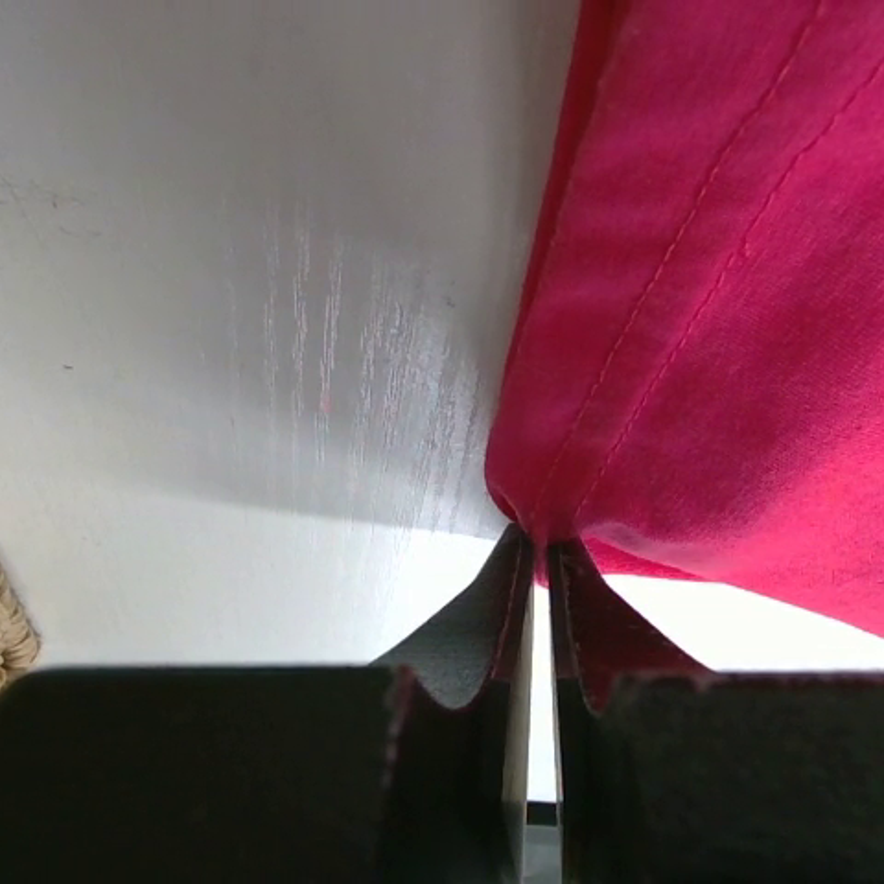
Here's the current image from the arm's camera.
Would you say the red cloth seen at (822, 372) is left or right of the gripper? Right, I think.
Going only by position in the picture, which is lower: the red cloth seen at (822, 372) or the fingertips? In the picture, the fingertips appear lower than the red cloth seen at (822, 372).
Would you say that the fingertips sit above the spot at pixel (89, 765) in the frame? Yes.
